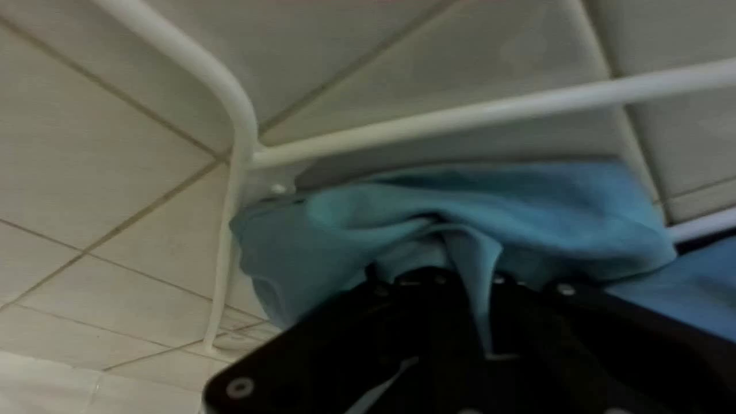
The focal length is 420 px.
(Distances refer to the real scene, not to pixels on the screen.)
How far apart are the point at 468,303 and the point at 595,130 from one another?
6.4 cm

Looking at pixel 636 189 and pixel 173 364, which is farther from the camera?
pixel 173 364

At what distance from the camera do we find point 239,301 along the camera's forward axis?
0.791 ft

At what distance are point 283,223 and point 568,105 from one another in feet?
0.309

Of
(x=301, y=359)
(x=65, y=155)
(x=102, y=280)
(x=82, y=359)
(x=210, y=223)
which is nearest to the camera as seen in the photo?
(x=301, y=359)

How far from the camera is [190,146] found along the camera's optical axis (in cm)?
13.9

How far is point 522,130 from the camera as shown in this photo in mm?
124

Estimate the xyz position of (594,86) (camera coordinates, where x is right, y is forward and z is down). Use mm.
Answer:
(58, 109, -32)

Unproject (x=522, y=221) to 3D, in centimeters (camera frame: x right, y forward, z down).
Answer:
(4.8, 13.4, 0.4)

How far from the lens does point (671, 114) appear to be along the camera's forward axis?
4.62 inches

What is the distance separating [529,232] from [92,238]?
187 millimetres

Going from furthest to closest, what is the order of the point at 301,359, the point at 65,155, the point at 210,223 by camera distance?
the point at 210,223
the point at 65,155
the point at 301,359

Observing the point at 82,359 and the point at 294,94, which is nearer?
the point at 294,94

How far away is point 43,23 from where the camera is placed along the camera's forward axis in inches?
4.12

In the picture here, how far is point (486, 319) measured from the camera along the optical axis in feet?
0.377

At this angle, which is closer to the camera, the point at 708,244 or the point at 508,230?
the point at 508,230

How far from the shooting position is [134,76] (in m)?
0.116

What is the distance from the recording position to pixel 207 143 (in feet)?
0.451

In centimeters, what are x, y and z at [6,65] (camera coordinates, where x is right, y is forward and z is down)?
(-10.0, 11.5, -3.9)

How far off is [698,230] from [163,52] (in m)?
0.188

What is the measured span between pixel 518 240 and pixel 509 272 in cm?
1.2

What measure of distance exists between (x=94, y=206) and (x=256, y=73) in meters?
0.107

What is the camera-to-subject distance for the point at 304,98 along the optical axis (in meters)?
0.118
